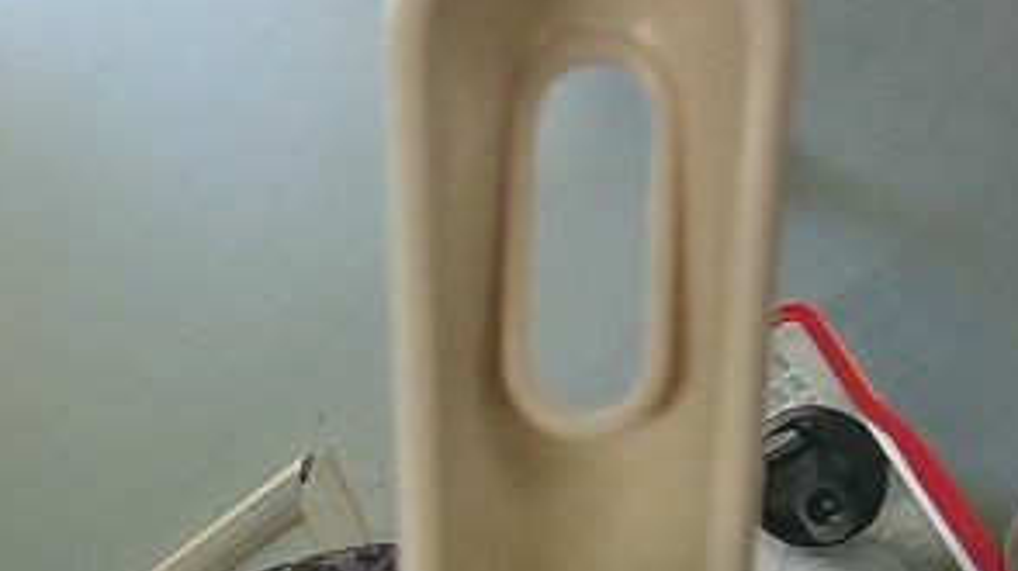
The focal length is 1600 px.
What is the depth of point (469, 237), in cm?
13.3
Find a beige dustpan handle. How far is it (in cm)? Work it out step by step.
Position in the image: (579, 545)
Opposite edges: (403, 505), (753, 505)
Apparent span = 753 - 403 = 350 px
True span ≈ 2.9 cm
Distance from the camera = focal length × true span / apparent span = 1600 × 2.9 / 350 = 13.3 cm
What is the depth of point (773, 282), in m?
0.126
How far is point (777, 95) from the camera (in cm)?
12.0
